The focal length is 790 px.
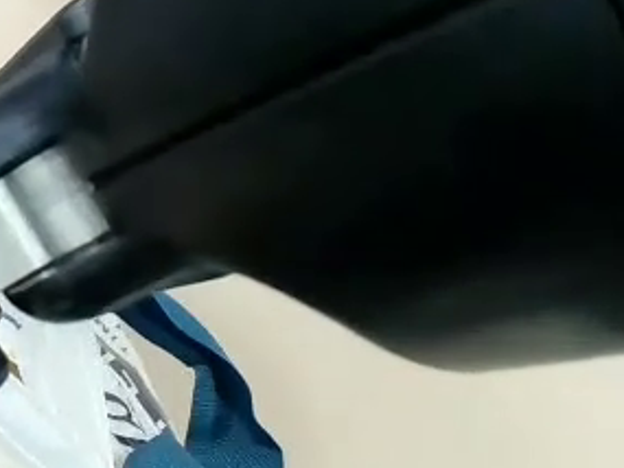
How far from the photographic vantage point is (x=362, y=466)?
44.3cm

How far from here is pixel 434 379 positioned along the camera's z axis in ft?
1.544

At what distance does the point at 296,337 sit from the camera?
1.438ft

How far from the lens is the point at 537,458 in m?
0.494

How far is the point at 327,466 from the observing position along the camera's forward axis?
0.435m

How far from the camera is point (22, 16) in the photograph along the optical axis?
39.2 cm

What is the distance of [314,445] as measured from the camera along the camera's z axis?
0.433 meters
